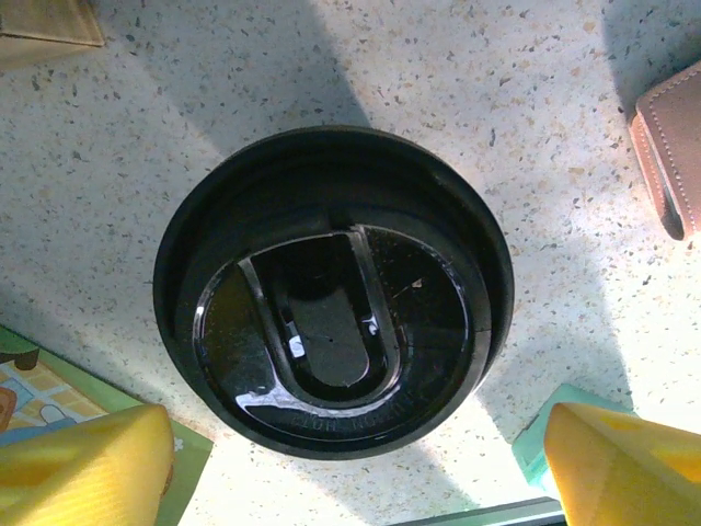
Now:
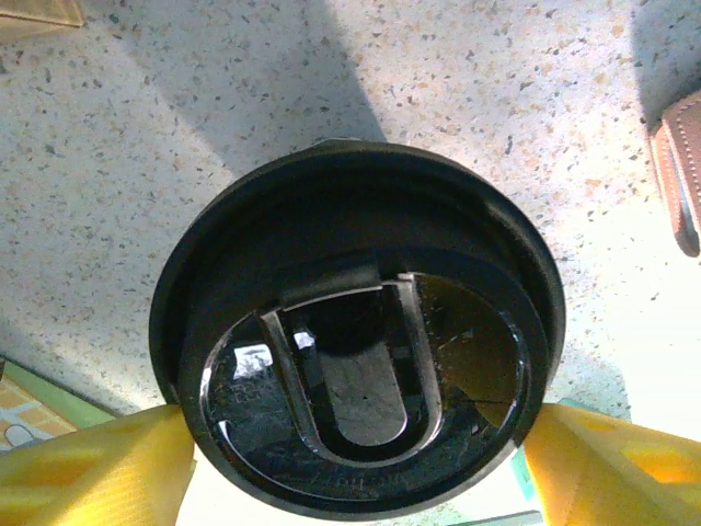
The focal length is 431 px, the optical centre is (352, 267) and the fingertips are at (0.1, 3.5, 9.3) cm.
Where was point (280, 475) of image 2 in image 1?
[265, 414]
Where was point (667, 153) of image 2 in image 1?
[645, 140]
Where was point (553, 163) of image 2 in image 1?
[536, 154]
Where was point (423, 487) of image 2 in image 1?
[390, 429]
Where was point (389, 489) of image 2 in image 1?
[360, 430]
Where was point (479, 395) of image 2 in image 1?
[432, 341]
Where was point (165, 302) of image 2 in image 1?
[166, 262]
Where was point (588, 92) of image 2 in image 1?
[565, 85]
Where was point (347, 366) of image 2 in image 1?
[314, 310]
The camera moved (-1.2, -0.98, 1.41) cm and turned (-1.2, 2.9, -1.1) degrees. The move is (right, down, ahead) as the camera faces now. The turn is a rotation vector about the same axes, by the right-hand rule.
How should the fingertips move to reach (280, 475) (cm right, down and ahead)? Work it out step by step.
In image 1: (265, 414)
Lens distortion: small
Without the rotation = (265, 414) rotated by (1.2, -2.9, 1.1) degrees = (240, 404)
Disparity in y = 404 − 475 = -71 px
Pixels from centre = 404 − 267 = 137 px
Depth = (focal length × move down − pixels from centre × move ahead) ÷ disparity = (431 × (-0.98) − 137 × 1.41) ÷ (-71) = (-422.38 − 193.17) ÷ (-71) = -615.55 ÷ (-71) = 8.7 cm
Right of the camera = (x − centre x) × depth ÷ focal length = (280 − 352) × 8.7 ÷ 431 = -1.5 cm
Down from the camera = (y − centre y) × depth ÷ focal length = (475 − 267) × 8.7 ÷ 431 = 4.2 cm
Offset = (right, down, depth) − fingertips = (-1.5, 4.2, 8.7) − (0.1, 3.5, 9.3) = (-1.6, 0.7, -0.6) cm
Would the fingertips close on that exact spot? yes
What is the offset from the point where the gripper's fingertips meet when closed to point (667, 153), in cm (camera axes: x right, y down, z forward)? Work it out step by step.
In image 1: (645, 140)
Lens distortion: small
Without the rotation = (645, 140) rotated by (1.2, -2.9, 1.1) degrees = (618, 140)
Disparity in x = 618 − 667 = -49 px
Pixels from centre = 618 − 352 = 266 px
Depth = (focal length × move right − pixels from centre × move ahead) ÷ disparity = (431 × (-1.2) − 266 × 1.41) ÷ (-49) = (-517.2 − 375.06) ÷ (-49) = -892.26 ÷ (-49) = 18.2 cm
Right of the camera ≈ 13.5 cm
Down from the camera ≈ -4.9 cm
Offset = (right, down, depth) − fingertips = (13.5, -4.9, 18.2) − (0.1, 3.5, 9.3) = (13.4, -8.4, 8.9) cm
Would the fingertips close on that exact spot? no
